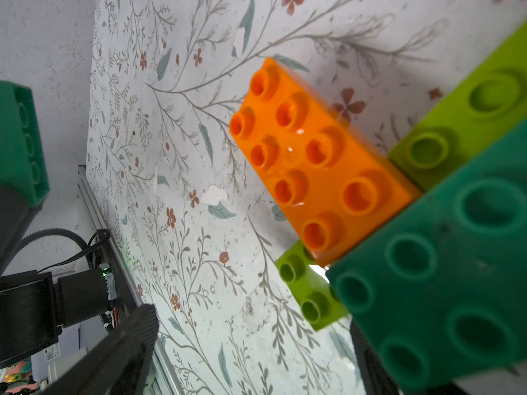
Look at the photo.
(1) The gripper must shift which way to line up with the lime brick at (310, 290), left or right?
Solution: Right
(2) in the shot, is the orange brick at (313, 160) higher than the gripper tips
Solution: Yes
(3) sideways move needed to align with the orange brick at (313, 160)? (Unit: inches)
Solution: 0.7 inches right
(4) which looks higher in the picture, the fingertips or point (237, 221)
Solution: Point (237, 221)
